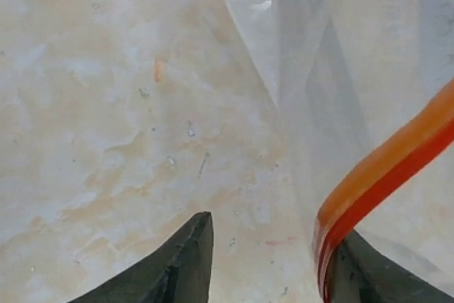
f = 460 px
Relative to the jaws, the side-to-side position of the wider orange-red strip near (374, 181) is 1.1 inches to the right.
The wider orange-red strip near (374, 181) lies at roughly 4.6 inches from the camera.
